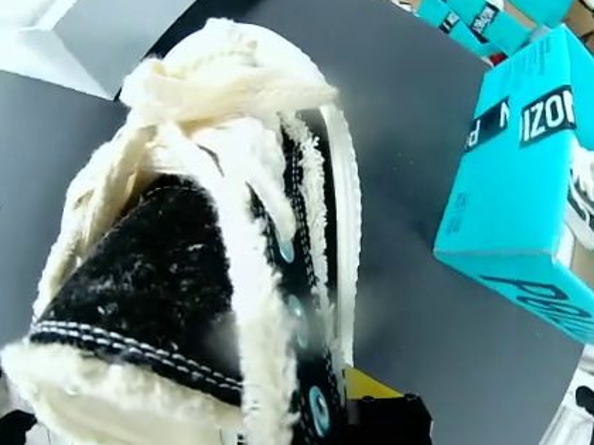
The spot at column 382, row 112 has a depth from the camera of 298 mm.
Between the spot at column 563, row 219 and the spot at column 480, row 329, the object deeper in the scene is the spot at column 480, row 329.
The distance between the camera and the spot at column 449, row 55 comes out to 319 mm.
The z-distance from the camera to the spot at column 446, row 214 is 288 mm.
